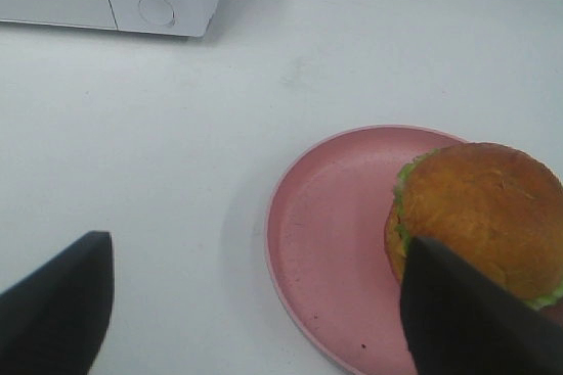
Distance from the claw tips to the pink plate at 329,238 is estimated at 0.270 m.
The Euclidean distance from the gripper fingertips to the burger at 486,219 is 0.183 m.
